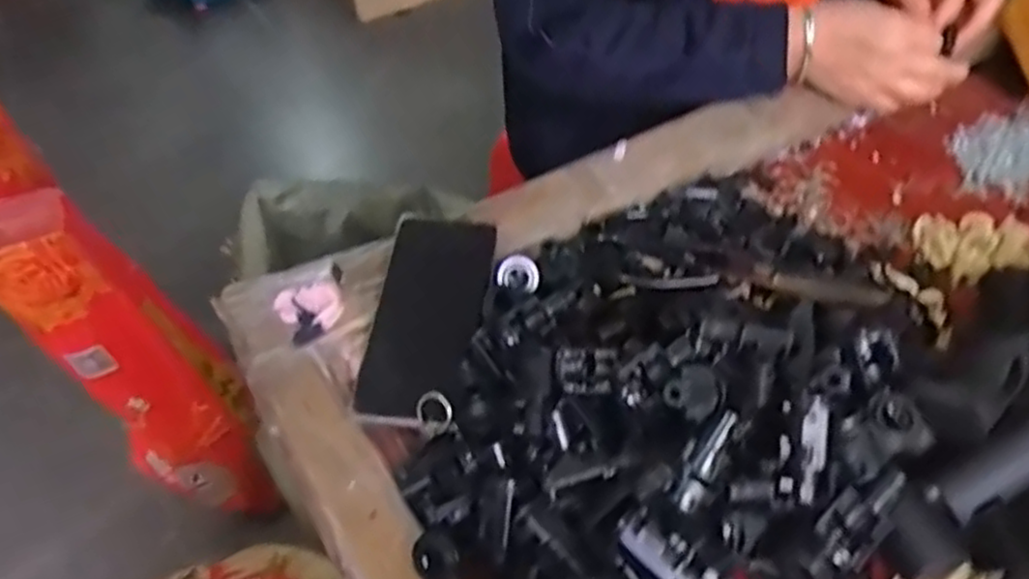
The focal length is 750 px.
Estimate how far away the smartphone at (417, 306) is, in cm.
50.5
